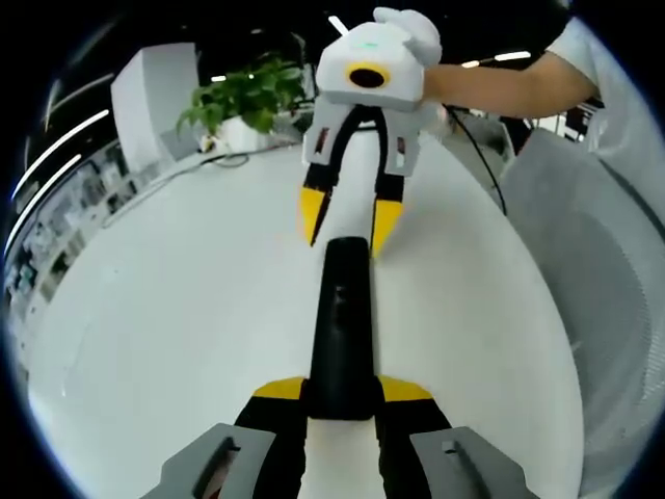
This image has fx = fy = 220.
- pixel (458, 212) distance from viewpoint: 0.259m
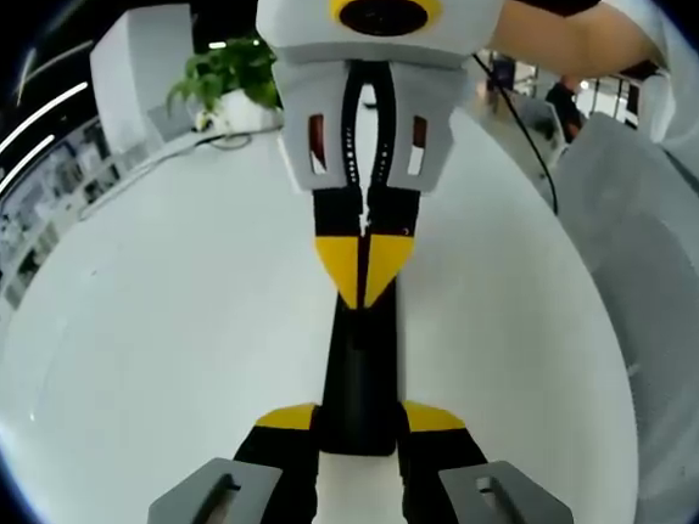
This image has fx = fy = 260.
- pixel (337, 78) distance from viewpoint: 0.091m
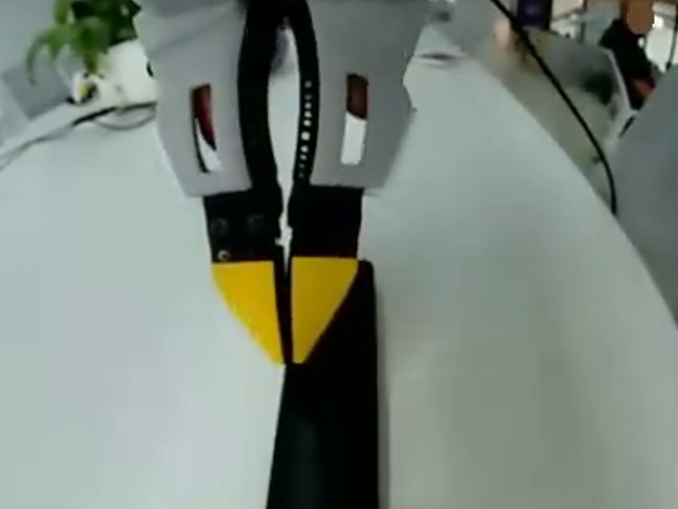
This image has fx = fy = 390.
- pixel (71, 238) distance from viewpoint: 0.273m
